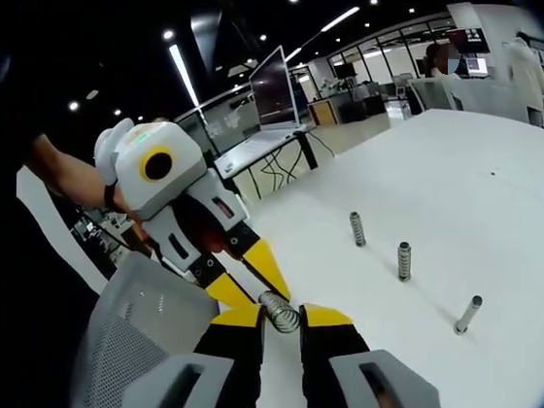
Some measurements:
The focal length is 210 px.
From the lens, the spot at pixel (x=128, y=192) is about 13.0 centimetres away.
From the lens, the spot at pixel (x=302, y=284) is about 28.3 centimetres away.
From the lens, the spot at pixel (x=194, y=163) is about 16.1 centimetres away.
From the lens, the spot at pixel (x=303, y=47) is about 457.6 centimetres away.
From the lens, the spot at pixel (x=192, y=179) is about 17.0 centimetres away.
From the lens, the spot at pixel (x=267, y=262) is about 14.4 centimetres away.
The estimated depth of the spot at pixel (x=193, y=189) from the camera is 17.3 centimetres.
